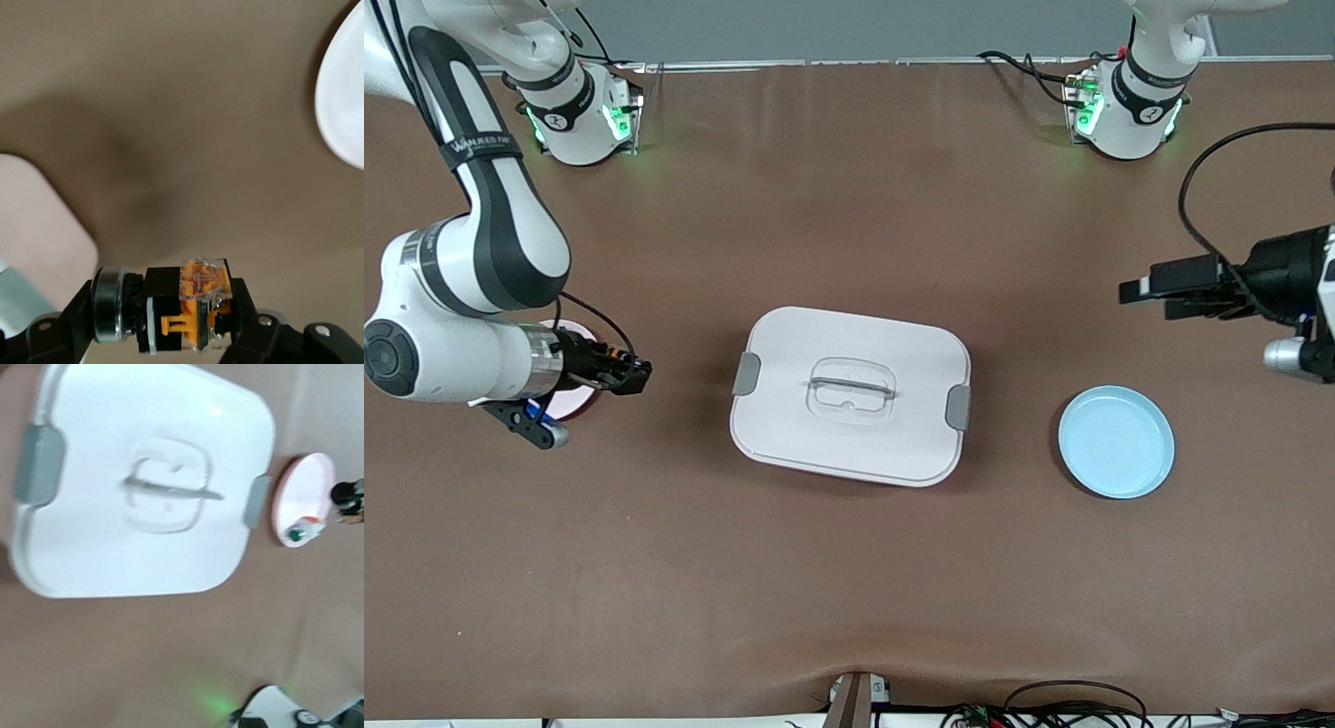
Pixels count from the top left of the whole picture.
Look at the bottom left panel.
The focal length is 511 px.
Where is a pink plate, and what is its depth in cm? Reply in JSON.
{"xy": [301, 498], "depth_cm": 98.0}
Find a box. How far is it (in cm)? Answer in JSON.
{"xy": [141, 470], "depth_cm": 49.2}
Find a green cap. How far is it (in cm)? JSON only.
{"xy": [296, 534], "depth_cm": 100.0}
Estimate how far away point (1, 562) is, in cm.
60.5
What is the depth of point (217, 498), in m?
0.576
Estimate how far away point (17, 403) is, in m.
0.462
